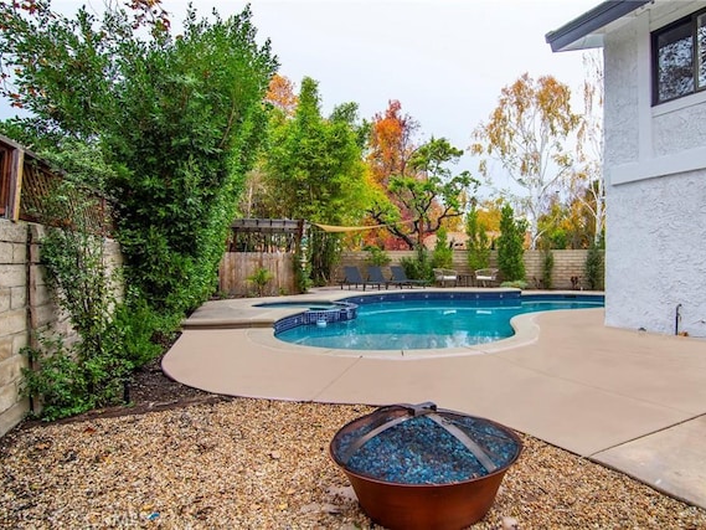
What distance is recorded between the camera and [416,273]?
15.0 metres

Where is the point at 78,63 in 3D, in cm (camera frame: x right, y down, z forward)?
(-357, -262, 554)

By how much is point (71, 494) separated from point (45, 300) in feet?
5.88

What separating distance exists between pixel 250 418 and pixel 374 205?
1654cm

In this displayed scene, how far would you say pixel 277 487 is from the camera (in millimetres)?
2061

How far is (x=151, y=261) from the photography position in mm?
5227

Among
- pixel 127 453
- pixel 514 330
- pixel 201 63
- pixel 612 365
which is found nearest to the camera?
pixel 127 453

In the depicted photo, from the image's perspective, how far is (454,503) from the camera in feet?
5.19

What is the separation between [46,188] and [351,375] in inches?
119

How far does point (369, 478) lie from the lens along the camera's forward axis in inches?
63.3

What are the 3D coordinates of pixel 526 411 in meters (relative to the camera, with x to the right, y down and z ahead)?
(1.22, 1.02, 2.91)

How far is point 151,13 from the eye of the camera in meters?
5.47

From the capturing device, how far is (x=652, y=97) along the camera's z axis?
18.4 ft

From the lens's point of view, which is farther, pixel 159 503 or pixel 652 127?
pixel 652 127

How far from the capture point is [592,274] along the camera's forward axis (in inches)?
525

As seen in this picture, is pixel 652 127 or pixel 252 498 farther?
pixel 652 127

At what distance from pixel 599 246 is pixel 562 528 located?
557 inches

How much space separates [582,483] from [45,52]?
7139 millimetres

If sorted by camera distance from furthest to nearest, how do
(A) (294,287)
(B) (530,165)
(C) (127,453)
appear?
1. (B) (530,165)
2. (A) (294,287)
3. (C) (127,453)

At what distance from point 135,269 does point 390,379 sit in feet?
11.7

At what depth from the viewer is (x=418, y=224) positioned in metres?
19.7

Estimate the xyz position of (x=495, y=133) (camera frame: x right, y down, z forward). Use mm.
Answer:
(6960, -6402, 20255)

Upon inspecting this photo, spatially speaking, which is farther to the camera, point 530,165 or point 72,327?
point 530,165
